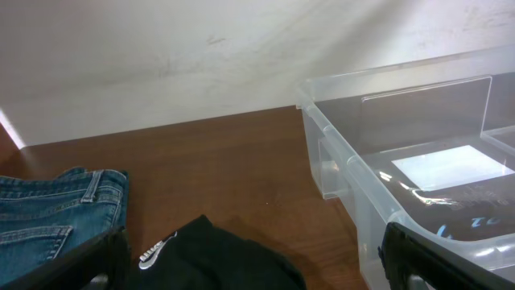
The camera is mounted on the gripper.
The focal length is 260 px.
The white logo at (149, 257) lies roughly 18.2 centimetres from the fingertips.
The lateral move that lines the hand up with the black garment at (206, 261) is 4.7 centimetres left.
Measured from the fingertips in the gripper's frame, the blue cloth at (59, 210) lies 25.4 centimetres left, 14.8 centimetres down and 19.0 centimetres forward.
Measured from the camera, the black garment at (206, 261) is 23.7 centimetres away.
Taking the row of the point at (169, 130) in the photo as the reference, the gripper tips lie below it.
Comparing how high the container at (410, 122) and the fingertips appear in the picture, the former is higher.
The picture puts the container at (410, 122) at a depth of 38.2 centimetres.
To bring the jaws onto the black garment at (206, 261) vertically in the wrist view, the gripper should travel 12.7 centimetres down.
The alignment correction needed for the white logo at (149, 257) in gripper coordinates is 9.8 centimetres left and 12.1 centimetres down.
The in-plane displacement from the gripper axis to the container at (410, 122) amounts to 22.4 centimetres right and 6.4 centimetres down.
